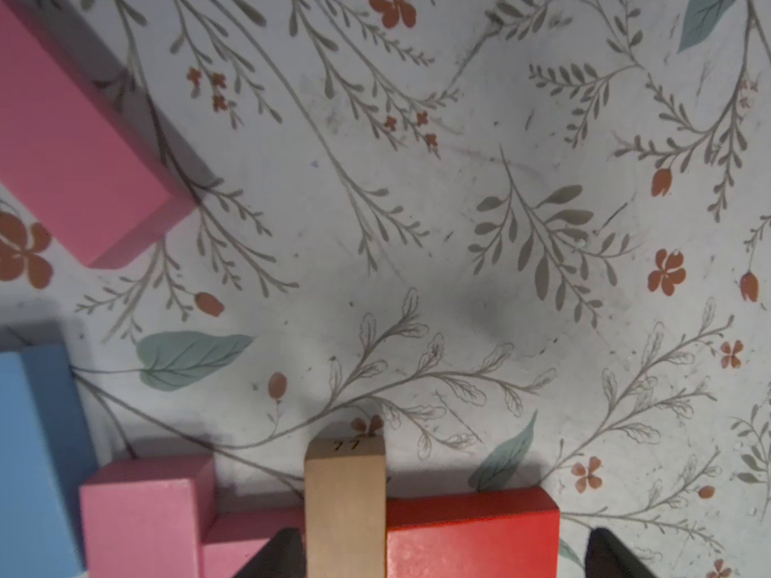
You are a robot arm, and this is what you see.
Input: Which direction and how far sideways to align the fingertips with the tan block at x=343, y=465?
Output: Maybe 3.0 centimeters left.
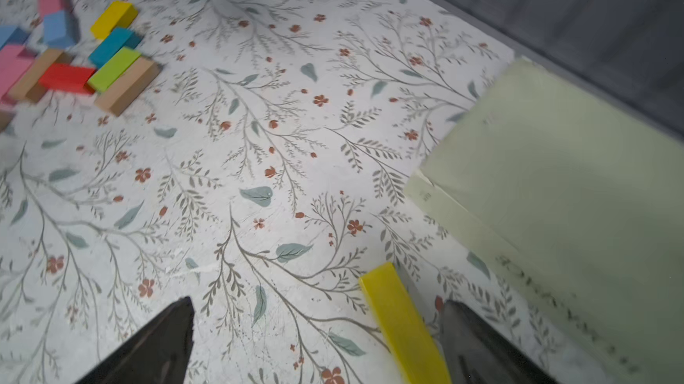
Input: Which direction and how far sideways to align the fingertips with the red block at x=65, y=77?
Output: Maybe 31.2 centimeters left.
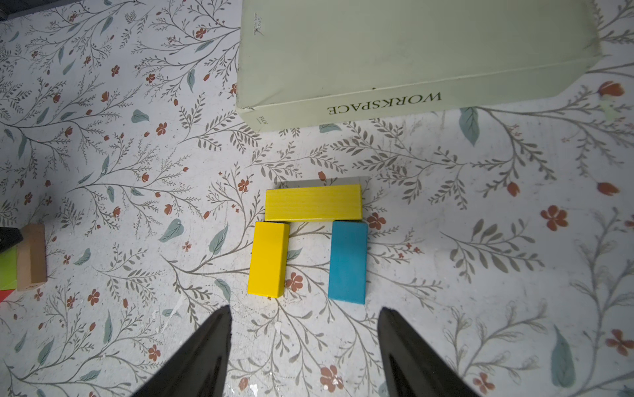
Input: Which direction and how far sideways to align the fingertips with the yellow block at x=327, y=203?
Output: Maybe 1.6 centimeters right.
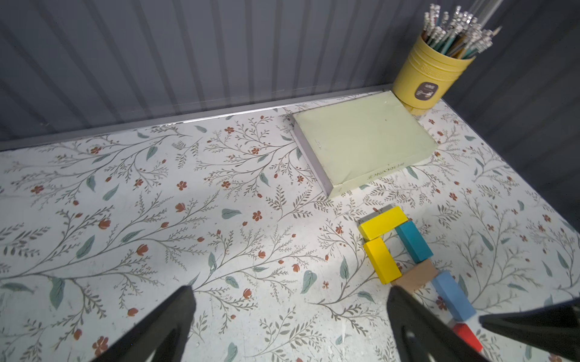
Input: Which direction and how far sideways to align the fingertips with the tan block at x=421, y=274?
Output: Maybe 20.5 centimeters right.
